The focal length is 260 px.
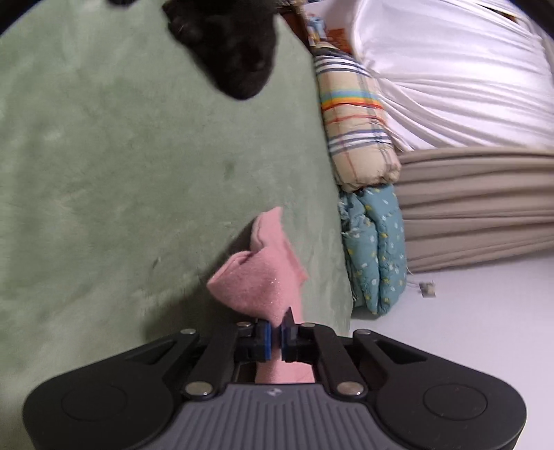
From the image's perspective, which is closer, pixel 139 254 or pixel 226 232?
pixel 139 254

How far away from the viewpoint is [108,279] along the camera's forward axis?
0.16 m

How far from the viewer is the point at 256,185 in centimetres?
38.4

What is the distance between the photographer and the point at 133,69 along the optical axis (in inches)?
6.54

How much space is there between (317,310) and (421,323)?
35.62 inches

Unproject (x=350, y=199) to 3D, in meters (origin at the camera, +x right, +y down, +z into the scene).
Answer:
(0.372, -0.256, 1.199)

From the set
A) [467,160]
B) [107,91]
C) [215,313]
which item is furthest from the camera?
[467,160]

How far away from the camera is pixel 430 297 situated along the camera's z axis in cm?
137.5

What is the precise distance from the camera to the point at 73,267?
0.429 ft

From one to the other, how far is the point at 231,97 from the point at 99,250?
29.1 centimetres

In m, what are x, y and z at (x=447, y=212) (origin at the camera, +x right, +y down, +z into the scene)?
(1.142, -0.260, 1.405)

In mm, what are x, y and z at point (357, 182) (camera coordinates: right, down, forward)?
(380, -318, 1109)

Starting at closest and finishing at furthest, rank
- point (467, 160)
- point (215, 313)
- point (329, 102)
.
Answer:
point (215, 313) < point (329, 102) < point (467, 160)

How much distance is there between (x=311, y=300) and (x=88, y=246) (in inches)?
21.11

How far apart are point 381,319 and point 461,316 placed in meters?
0.49

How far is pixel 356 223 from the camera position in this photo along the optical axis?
1.16 meters

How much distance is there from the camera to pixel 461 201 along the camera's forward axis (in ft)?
4.45

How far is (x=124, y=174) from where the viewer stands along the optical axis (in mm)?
172

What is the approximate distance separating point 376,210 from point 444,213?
66.3cm

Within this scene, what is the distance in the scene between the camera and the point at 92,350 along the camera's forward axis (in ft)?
0.44

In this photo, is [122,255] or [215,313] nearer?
[122,255]

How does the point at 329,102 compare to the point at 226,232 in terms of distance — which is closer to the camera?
the point at 226,232

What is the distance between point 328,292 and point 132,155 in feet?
2.35
